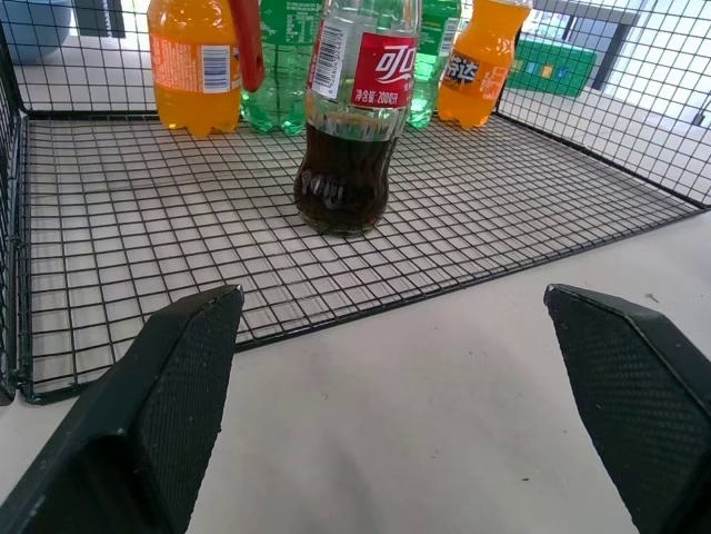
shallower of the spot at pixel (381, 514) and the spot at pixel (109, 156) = spot at pixel (381, 514)
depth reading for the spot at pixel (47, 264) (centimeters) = 19
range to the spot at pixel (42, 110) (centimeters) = 31
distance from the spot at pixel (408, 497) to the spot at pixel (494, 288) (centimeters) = 13
